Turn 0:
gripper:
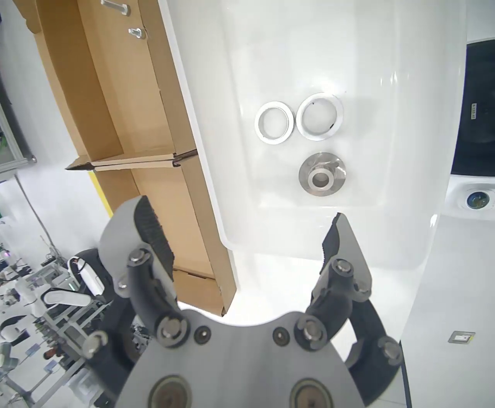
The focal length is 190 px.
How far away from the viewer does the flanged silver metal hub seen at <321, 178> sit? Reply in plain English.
The range from the camera to the flanged silver metal hub seen at <321, 178> is 22.4 centimeters.

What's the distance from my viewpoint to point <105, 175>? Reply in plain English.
Judging by eye, point <105, 175> is 35.7 centimeters from the camera.

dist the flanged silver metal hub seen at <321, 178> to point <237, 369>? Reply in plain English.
In the real scene, the flanged silver metal hub seen at <321, 178> and point <237, 369> are separated by 21.4 centimeters, point to point.

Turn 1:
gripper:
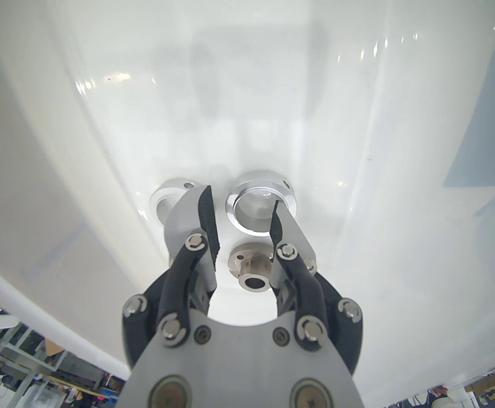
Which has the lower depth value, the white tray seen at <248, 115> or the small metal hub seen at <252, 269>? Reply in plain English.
Looking at the white tray seen at <248, 115> and the small metal hub seen at <252, 269>, the camera sits closer to the white tray.

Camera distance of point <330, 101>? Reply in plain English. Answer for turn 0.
Seen from the camera, point <330, 101> lies at a depth of 19.5 centimeters.

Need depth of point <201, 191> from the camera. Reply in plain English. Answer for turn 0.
The estimated depth of point <201, 191> from the camera is 28.3 centimeters.

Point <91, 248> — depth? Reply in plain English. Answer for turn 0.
The camera depth at point <91, 248> is 242.8 centimeters.

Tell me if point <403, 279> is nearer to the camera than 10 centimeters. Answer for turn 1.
No

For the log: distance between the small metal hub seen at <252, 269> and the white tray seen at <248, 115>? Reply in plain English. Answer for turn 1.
The actual distance between the small metal hub seen at <252, 269> and the white tray seen at <248, 115> is close to 12.0 centimeters.

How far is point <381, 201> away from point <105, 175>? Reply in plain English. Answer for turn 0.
The Euclidean distance from point <381, 201> to point <105, 175> measures 46.6 centimeters.

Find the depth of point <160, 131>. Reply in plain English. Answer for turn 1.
The picture puts point <160, 131> at a depth of 11.9 centimeters.

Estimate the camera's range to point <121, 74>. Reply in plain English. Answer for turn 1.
The distance from the camera to point <121, 74> is 10.2 centimeters.

